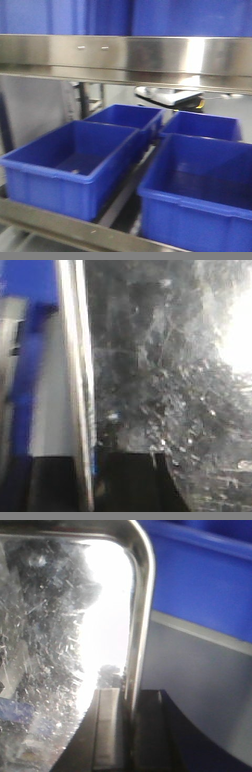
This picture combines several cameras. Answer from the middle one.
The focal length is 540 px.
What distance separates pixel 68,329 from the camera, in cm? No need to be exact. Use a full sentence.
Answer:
From where the picture was taken, pixel 68,329 is about 13 cm away.
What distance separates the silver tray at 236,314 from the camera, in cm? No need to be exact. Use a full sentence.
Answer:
From where the picture was taken, the silver tray at 236,314 is about 15 cm away.
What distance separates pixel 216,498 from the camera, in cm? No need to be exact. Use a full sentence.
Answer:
From where the picture was taken, pixel 216,498 is about 16 cm away.
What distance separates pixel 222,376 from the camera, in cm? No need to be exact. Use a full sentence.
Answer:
From where the picture was taken, pixel 222,376 is about 16 cm away.
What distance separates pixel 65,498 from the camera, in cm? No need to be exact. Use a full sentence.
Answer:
From where the picture was taken, pixel 65,498 is about 10 cm away.
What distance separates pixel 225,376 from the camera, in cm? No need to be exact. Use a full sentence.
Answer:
From where the picture was taken, pixel 225,376 is about 16 cm away.
